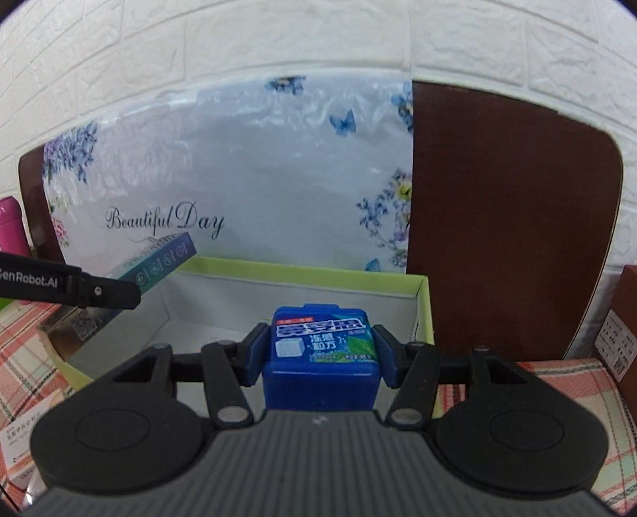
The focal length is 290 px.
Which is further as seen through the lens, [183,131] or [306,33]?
[183,131]

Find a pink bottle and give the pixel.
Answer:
(10, 227)

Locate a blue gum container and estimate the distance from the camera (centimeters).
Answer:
(323,342), 11.7 centimeters

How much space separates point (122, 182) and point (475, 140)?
327mm

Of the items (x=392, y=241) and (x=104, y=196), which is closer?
(x=392, y=241)

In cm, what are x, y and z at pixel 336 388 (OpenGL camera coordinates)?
(0.7, -5.0, -10.4)

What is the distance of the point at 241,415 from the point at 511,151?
22.9 centimetres

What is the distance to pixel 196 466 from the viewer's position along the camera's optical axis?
0.128ft

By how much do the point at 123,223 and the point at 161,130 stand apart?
12.1cm

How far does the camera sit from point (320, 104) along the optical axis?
19.2 cm

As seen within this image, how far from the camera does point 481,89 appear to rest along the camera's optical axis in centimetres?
16.6

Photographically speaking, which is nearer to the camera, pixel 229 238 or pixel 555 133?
pixel 555 133

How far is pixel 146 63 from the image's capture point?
21.7 centimetres

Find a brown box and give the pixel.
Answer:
(624,318)

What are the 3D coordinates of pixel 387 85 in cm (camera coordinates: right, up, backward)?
(4.8, 12.1, -17.9)

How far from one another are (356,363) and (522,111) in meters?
0.21

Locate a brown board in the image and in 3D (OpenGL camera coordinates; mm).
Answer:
(517, 218), at (157, 31, -194)

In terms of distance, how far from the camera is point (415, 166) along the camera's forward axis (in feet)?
0.65

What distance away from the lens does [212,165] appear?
22.7 centimetres

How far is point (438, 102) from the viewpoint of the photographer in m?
0.17

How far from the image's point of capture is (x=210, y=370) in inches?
2.97
